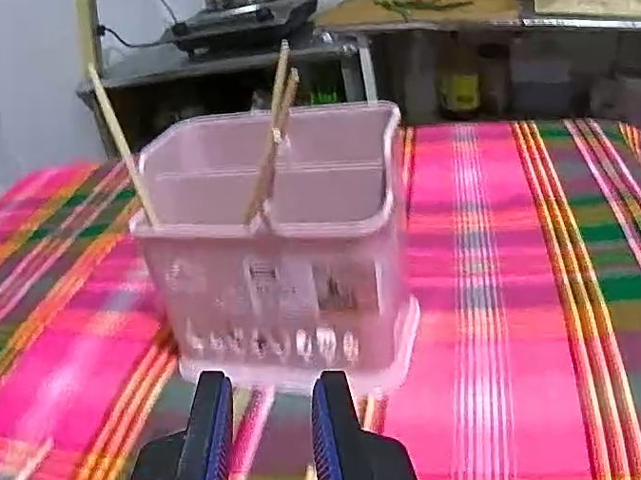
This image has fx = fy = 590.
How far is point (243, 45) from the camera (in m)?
1.304
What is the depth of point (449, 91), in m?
1.470
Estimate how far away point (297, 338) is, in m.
0.326
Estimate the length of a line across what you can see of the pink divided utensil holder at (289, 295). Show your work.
True span ~ 17.1 cm
Edges: (259, 114), (285, 387)
Span in the image = sqrt((285 - 259)**2 + (387 - 114)**2) = 274 px
